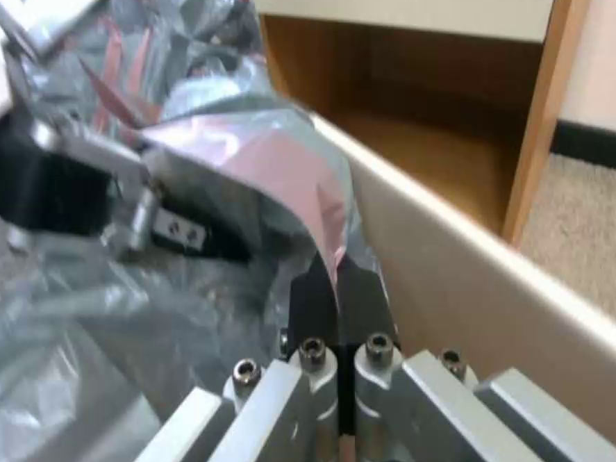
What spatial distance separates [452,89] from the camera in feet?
2.338

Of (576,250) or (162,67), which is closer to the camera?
(576,250)

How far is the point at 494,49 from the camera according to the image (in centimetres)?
62.5

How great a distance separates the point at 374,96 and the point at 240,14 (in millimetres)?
453

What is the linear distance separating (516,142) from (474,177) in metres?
0.108

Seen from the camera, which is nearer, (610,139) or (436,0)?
(436,0)

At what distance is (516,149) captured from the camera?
1.917 feet

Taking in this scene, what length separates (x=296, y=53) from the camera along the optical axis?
59.8cm

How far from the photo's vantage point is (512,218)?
0.440m

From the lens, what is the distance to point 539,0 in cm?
30.2

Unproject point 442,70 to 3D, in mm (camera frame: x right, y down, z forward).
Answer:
(281, -253, 707)

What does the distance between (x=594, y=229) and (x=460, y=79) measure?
1.032ft

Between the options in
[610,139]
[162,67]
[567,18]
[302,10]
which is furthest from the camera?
[162,67]

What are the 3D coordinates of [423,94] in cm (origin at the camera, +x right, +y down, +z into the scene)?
(25.0, -22.2, 73.2)

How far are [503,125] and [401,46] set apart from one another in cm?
24.9

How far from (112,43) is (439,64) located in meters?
0.689

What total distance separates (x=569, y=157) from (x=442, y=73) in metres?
0.270

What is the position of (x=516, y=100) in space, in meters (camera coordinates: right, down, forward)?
(0.399, -0.188, 0.644)

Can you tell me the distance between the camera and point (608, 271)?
0.514m

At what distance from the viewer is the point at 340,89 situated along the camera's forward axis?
0.747 m

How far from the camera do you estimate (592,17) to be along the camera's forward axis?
0.536m

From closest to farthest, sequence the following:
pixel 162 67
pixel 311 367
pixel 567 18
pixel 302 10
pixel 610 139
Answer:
1. pixel 311 367
2. pixel 567 18
3. pixel 302 10
4. pixel 610 139
5. pixel 162 67

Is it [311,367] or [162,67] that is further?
[162,67]
